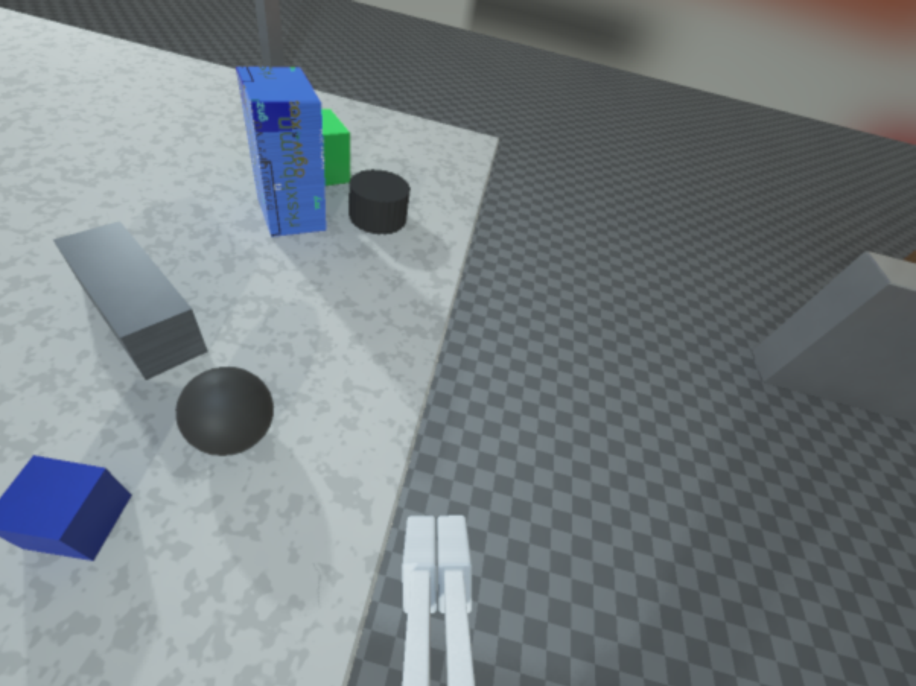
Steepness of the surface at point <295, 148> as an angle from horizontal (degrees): 90
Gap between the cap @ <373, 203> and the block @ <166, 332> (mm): 149
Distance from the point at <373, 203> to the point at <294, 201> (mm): 57
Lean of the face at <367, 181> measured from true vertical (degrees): 90
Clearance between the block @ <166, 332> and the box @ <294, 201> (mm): 86
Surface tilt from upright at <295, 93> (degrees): 89
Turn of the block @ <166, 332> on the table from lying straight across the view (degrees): 44
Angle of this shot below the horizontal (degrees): 47
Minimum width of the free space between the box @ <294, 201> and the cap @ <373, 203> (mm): 22
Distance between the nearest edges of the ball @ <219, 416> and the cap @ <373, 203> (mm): 173
